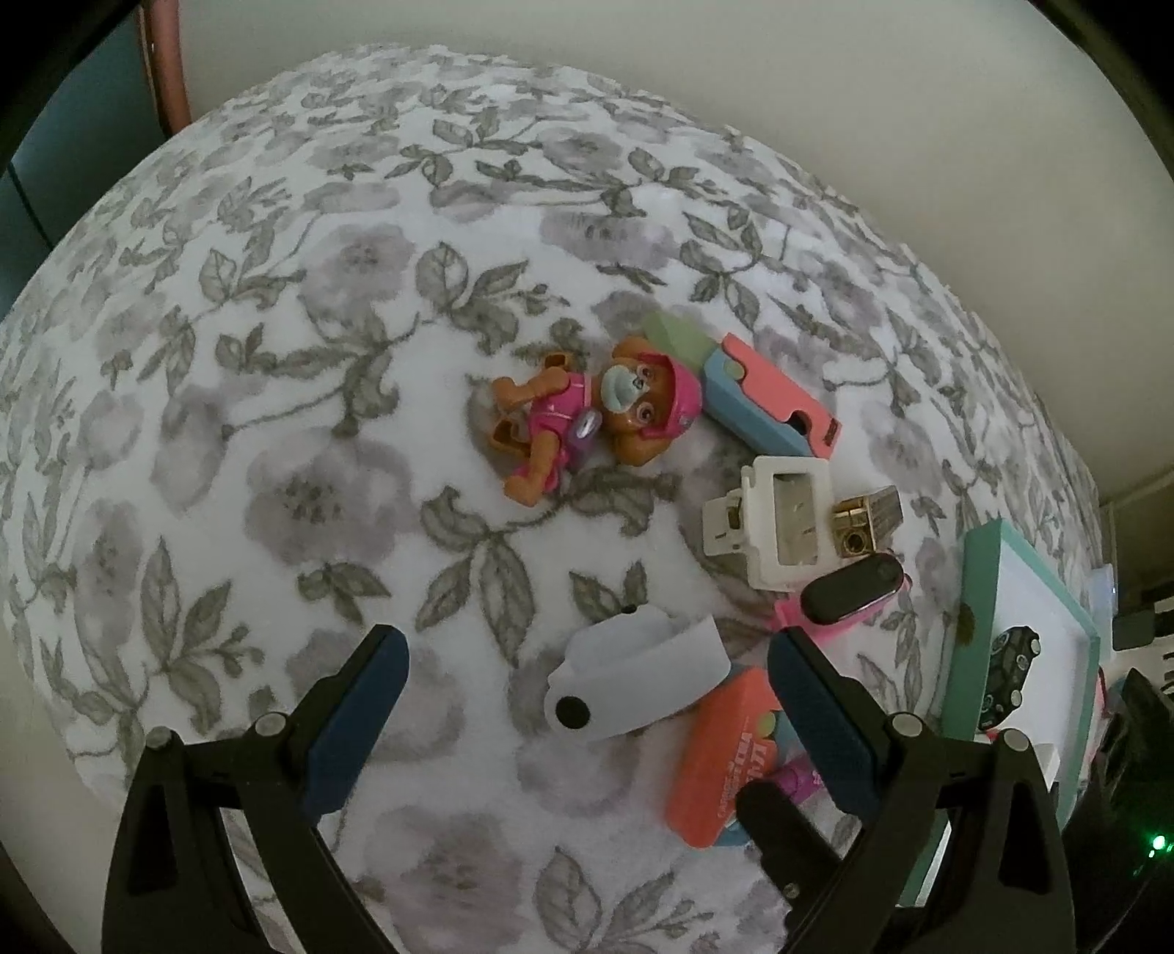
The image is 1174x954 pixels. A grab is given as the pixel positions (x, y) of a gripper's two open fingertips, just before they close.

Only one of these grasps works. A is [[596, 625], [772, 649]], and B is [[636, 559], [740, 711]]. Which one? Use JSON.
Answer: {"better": "B", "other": "blocked"}

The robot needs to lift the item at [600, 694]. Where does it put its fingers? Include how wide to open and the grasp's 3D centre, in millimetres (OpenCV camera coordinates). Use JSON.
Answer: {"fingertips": [[597, 618], [646, 733]], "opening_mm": 43, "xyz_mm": [12, 56, 139]}

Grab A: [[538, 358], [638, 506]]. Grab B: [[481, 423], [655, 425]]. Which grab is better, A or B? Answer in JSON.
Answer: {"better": "A", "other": "finger_hits_object"}

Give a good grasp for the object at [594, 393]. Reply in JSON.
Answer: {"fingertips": [[550, 363], [624, 495]]}

